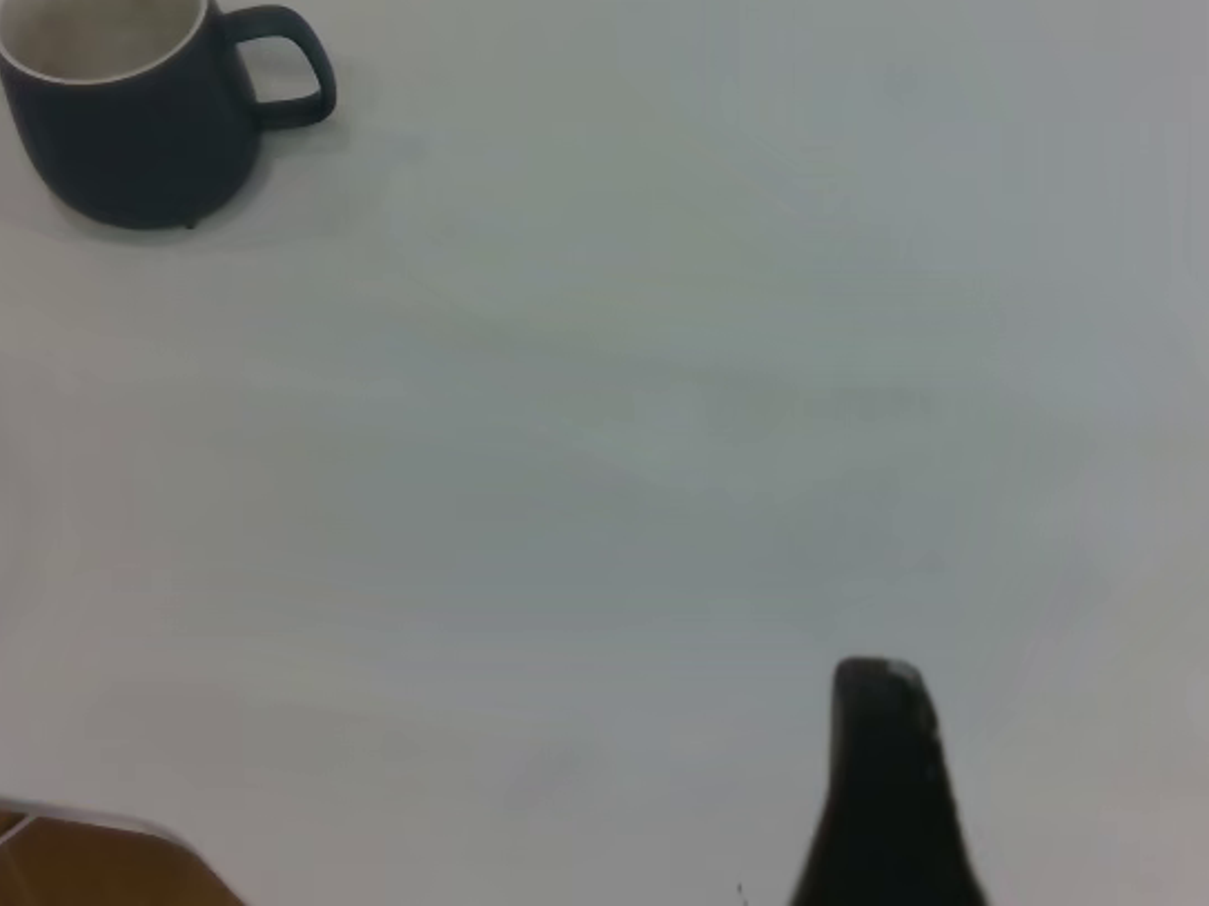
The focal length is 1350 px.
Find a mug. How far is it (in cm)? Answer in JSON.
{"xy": [125, 83], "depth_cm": 49.6}
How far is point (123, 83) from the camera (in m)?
0.49
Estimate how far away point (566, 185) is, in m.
0.59
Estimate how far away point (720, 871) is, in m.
0.44
